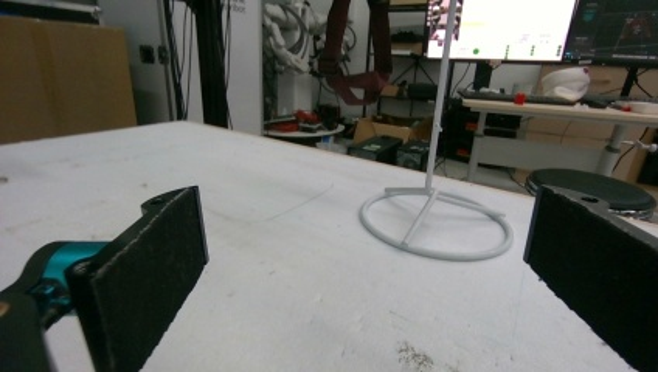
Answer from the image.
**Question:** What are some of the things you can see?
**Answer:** A stand with a ring base, monitors, a desk, a round stool, cardboard

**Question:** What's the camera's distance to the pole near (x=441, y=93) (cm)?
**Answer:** About 27.9 cm.

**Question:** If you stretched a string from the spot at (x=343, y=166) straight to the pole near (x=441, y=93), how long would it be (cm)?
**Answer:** About 20.3 cm.

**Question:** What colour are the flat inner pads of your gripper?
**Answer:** The pads are black.

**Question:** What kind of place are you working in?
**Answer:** It looks like a cluttered workshop or robotics lab.

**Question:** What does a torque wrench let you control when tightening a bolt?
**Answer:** How much turning force is applied

